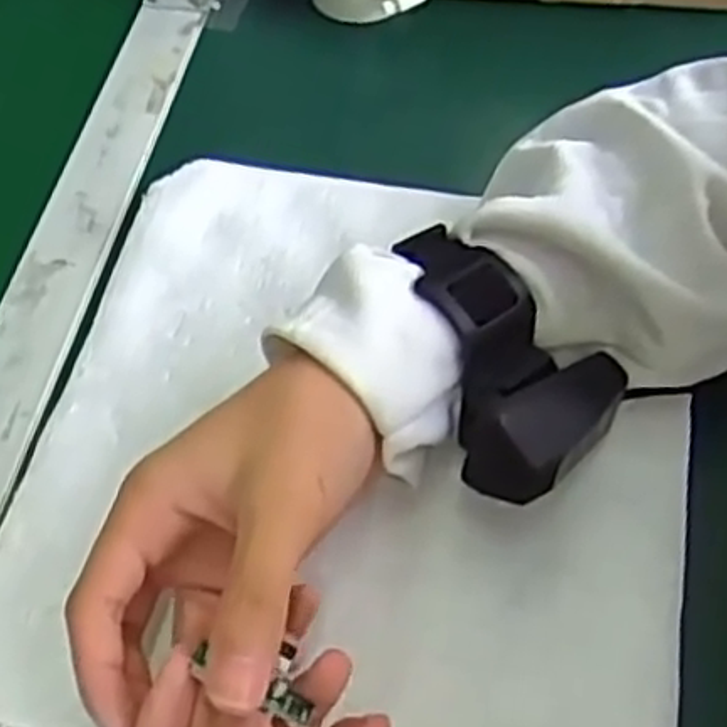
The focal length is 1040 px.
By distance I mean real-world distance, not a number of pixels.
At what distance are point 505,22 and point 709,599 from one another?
1.074 ft

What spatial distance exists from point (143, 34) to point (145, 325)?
207 mm

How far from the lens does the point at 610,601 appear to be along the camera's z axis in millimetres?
381

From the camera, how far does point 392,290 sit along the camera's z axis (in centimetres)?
36.5

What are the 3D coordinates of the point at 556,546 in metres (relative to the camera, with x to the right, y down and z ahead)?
(0.070, 0.067, 0.392)

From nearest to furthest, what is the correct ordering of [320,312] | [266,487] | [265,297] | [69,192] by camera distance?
[266,487], [320,312], [265,297], [69,192]

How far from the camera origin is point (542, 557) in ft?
1.28

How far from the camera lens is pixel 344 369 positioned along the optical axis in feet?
1.12

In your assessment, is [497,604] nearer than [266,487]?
No

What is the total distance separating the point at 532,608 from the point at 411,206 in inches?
7.55

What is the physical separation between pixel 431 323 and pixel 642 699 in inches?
5.69

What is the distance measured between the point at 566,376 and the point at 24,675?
22.0 cm

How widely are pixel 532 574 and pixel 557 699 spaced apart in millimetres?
44

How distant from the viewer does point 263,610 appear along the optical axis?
297mm

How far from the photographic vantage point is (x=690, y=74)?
42.7 centimetres

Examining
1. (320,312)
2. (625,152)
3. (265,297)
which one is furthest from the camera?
(265,297)

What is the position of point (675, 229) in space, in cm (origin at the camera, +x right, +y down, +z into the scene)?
(11.0, -4.8, 37.8)

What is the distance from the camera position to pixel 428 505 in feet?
1.28

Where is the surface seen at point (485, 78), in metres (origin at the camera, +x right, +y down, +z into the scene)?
(0.071, -0.168, 0.615)

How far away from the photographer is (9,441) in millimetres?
430

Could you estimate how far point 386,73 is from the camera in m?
0.61

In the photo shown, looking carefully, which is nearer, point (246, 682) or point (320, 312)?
point (246, 682)

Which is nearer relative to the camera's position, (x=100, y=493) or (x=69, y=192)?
(x=100, y=493)
